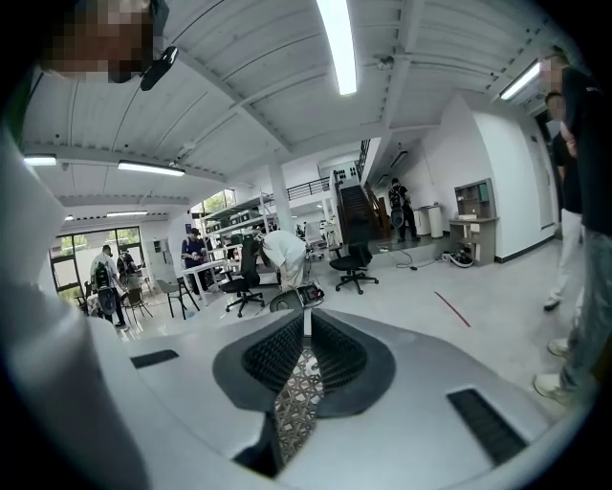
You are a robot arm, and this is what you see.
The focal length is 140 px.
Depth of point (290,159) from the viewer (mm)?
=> 2860 mm from the camera.
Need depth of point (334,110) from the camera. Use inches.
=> Roughly 74.9 in from the viewpoint.
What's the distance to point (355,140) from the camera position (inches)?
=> 96.8 in, roughly.
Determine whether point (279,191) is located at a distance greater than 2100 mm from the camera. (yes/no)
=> yes
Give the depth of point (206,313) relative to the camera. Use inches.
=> About 79.7 in from the camera.
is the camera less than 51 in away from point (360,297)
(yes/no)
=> no
